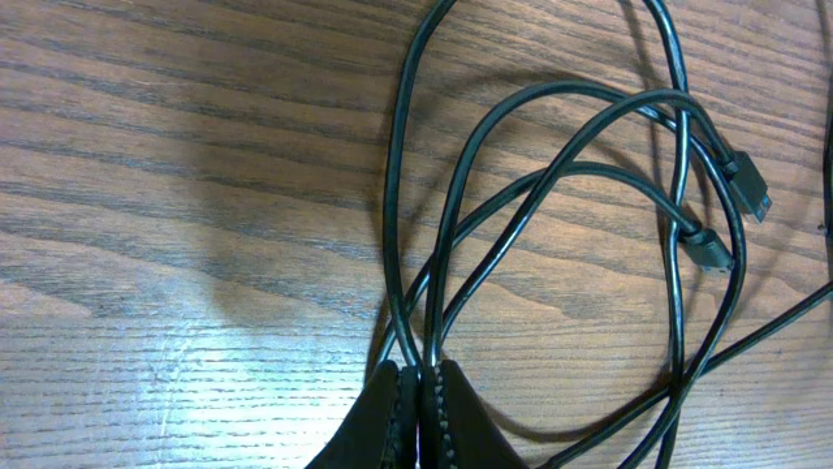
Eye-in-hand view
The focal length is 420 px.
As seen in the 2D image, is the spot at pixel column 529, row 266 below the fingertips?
no
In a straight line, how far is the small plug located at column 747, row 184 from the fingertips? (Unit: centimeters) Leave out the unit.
16.8
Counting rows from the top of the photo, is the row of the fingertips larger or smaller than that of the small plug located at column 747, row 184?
larger
